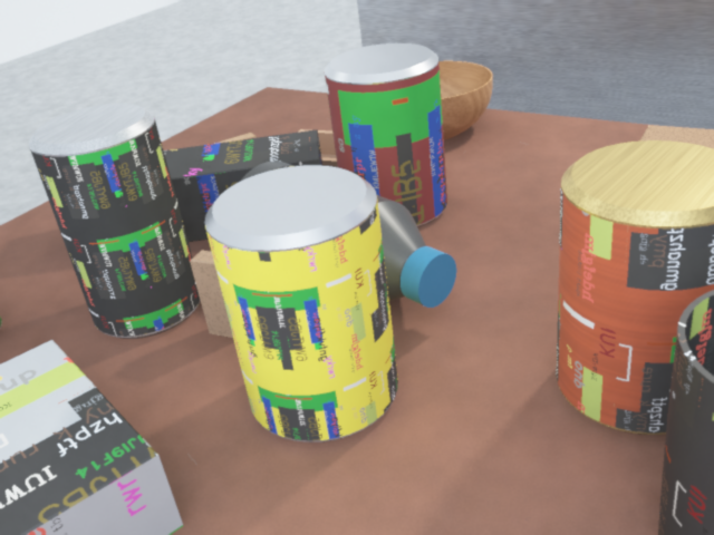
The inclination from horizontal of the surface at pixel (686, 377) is 90°.
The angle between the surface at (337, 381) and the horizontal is 90°.
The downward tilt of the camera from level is 31°.
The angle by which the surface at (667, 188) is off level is 0°.
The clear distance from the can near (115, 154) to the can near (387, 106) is 11.6 cm.
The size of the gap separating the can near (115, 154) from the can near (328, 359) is 7.6 cm.
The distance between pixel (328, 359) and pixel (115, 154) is 15.8 cm.
